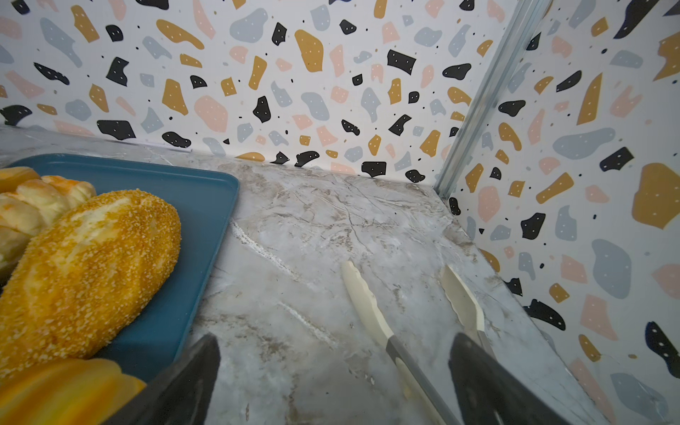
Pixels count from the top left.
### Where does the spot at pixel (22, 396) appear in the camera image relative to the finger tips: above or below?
In the camera image, the spot at pixel (22, 396) is below the finger tips.

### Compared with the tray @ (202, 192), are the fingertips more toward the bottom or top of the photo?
The fingertips are nearer the bottom of the photo than the tray @ (202, 192).

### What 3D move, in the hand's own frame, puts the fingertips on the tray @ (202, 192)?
Move the gripper 18.7 cm left, 4.5 cm down and 25.7 cm forward.

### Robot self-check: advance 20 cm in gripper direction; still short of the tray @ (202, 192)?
yes

